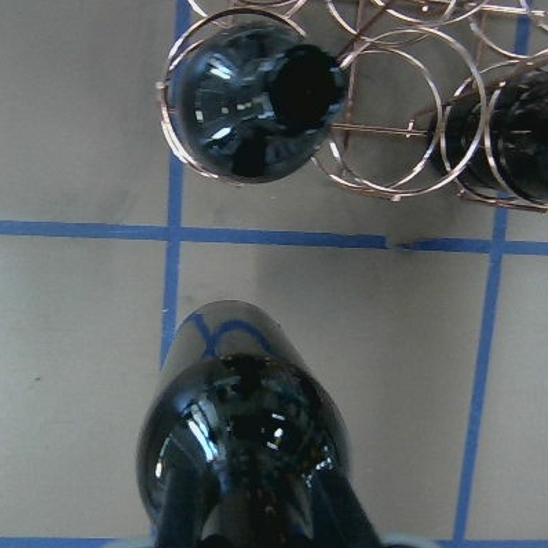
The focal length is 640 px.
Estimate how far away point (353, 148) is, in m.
0.45
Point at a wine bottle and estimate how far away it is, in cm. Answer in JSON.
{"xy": [262, 94], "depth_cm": 19.3}
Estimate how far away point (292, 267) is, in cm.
46.0
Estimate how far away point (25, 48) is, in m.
0.42
